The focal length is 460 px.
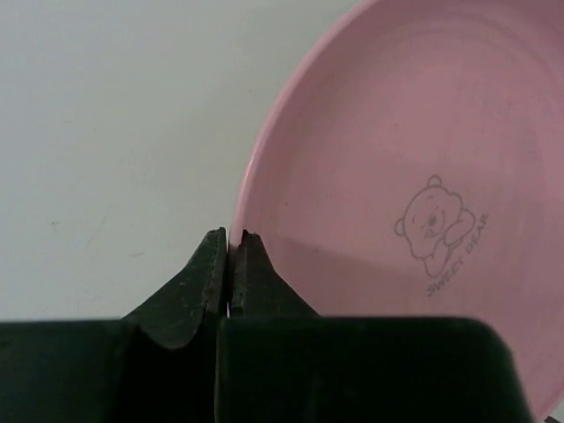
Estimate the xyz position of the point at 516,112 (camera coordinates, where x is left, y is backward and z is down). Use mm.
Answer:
(-93, -186, -40)

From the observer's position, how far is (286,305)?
87 mm

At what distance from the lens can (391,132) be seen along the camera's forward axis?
165mm

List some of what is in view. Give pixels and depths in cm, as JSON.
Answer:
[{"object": "pink plate", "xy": [443, 195], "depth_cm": 18.2}]

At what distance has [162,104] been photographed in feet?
1.091

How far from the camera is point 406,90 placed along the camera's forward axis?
6.43 inches

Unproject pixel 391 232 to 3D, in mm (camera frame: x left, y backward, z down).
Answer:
(-41, -175, 7)

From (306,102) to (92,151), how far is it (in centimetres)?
22.4

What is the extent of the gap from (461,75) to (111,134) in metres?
0.240

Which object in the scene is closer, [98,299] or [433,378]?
[433,378]

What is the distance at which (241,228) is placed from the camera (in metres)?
0.138

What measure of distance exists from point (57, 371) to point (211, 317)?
0.050 m

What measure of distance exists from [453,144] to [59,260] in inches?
10.80

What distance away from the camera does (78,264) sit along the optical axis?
331 mm

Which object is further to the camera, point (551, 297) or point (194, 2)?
point (194, 2)

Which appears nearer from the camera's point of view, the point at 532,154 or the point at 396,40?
the point at 396,40

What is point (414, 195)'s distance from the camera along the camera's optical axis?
0.576 ft

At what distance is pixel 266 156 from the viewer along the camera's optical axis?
139 millimetres
